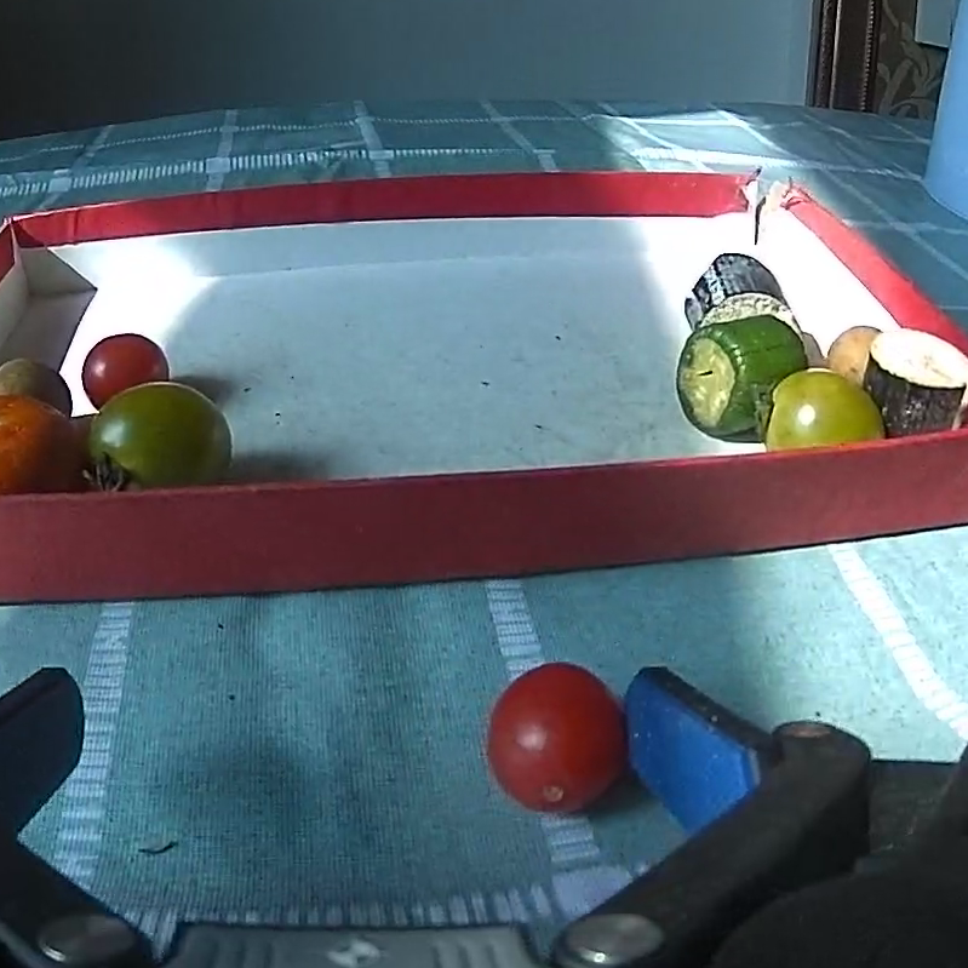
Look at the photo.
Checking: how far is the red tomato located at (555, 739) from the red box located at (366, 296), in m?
The distance is about 0.214 meters.
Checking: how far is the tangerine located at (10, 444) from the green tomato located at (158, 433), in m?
The distance is about 0.036 meters.
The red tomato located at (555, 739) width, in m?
About 0.025 meters, judging by the image.
